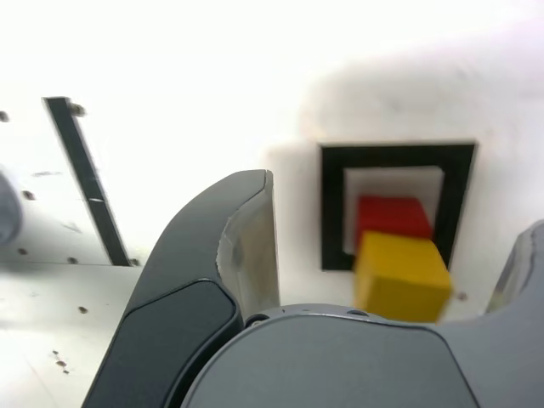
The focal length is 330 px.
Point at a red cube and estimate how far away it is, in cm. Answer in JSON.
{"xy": [399, 216], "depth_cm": 20.7}
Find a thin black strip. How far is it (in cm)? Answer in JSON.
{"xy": [69, 131], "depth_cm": 24.1}
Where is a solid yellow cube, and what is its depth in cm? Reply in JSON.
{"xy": [403, 282], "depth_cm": 16.4}
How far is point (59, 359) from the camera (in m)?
0.395
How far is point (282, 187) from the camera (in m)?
0.238
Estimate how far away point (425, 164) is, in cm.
21.4
